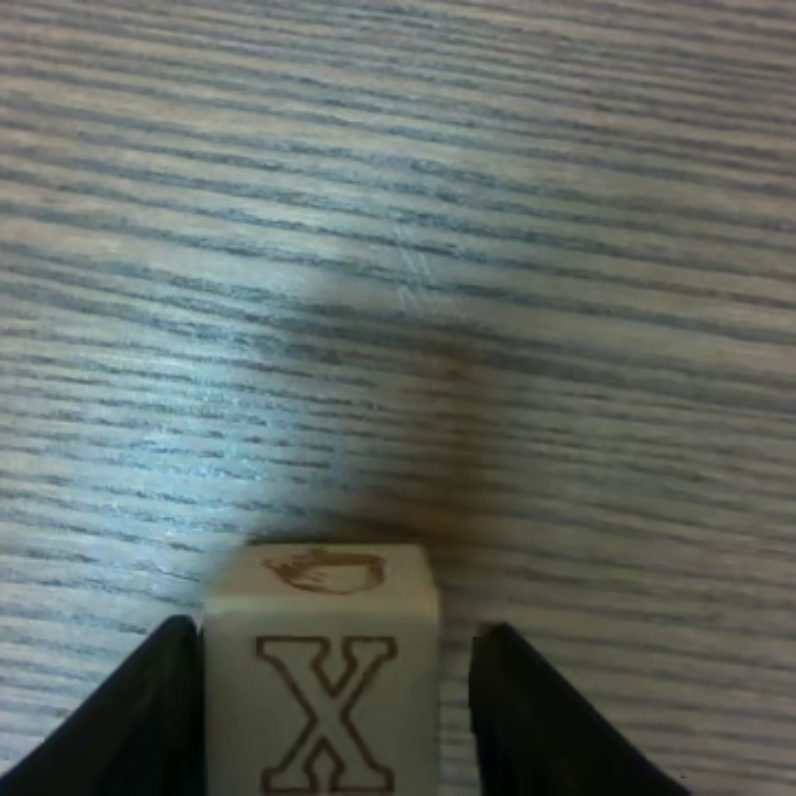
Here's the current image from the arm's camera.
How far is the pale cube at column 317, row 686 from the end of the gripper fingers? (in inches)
0.4 inches.
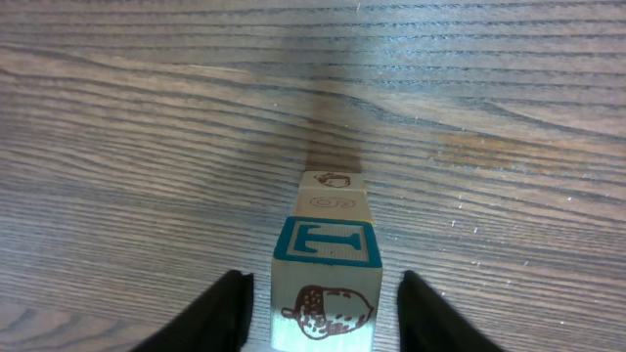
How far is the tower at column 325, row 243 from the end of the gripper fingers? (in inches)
0.6 inches.
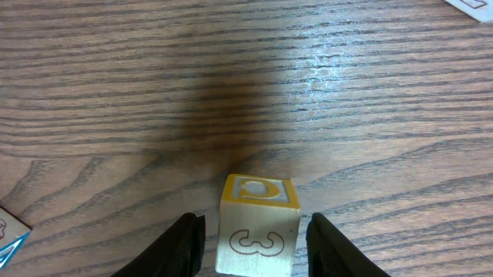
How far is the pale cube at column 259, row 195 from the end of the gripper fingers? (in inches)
0.5 inches.
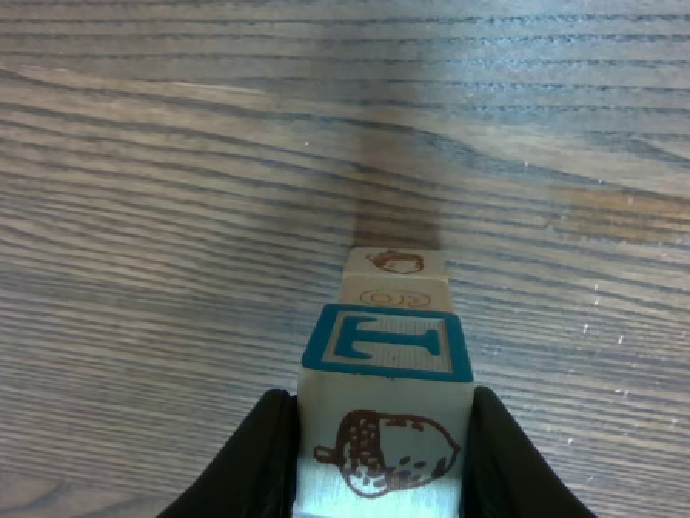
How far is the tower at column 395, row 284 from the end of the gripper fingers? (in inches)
2.0 inches.
